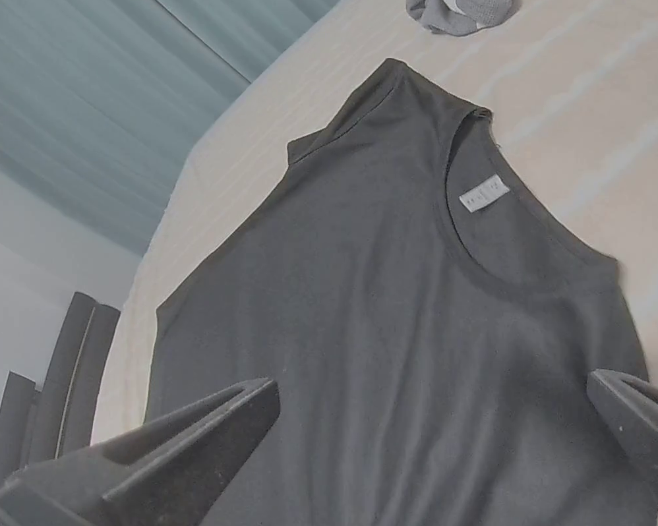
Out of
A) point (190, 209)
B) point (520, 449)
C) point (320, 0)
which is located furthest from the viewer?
point (320, 0)

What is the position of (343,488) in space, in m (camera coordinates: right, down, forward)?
(0.002, 0.148, 0.212)

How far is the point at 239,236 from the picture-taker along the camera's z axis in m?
0.503

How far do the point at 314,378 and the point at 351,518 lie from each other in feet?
0.348

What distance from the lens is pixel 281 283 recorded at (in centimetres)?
36.6

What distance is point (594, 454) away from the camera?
0.111 metres

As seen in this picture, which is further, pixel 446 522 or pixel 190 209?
pixel 190 209

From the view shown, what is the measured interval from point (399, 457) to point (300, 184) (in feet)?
1.042

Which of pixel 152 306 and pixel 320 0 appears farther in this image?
pixel 320 0

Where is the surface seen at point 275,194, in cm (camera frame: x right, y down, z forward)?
(-7.1, -8.7, 45.2)

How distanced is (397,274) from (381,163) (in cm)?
12.5

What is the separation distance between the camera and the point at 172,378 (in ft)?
1.652

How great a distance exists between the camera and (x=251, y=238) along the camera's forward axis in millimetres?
468

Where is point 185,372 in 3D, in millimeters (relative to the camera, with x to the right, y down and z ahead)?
(-200, 150, 471)

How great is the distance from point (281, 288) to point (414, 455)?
219mm

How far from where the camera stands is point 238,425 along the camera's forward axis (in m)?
0.084

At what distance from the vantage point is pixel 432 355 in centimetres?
20.0

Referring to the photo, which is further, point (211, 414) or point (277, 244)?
point (277, 244)

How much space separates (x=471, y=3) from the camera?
28.7cm

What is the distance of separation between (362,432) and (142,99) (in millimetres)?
1985

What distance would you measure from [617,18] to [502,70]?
0.118 meters

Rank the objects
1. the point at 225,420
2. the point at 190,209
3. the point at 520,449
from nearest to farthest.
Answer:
the point at 225,420 < the point at 520,449 < the point at 190,209

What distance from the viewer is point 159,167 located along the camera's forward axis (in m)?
1.986
